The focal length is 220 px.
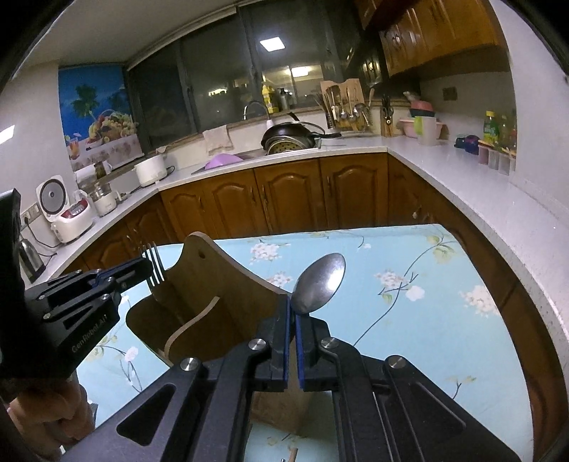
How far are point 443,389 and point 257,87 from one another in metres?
1.954

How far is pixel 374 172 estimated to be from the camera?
40.36 inches

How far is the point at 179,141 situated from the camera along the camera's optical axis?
162.9 cm

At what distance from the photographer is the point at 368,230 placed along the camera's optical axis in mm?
435

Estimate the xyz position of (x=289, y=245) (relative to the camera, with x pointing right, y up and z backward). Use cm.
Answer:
(0.1, -0.3, -43.5)

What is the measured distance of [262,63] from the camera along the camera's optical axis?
1.308 m

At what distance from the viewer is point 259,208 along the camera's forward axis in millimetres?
1243

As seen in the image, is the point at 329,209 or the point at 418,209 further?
the point at 329,209

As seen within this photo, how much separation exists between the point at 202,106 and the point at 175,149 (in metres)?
0.459

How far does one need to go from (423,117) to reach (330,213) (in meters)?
0.752

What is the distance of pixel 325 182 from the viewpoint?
1102 mm

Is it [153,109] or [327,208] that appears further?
[153,109]

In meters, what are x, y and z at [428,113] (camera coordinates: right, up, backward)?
(0.874, 0.821, -0.984)

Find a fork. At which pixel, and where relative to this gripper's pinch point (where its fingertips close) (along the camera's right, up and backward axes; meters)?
[159,286], offset (-0.120, -0.003, -0.044)

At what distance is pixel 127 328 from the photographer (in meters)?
0.306

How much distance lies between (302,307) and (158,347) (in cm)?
14.7

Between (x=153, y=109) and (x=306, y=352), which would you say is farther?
(x=153, y=109)

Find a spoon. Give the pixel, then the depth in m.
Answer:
(319, 282), 0.107 m

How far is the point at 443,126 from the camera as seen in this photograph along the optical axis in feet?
3.397
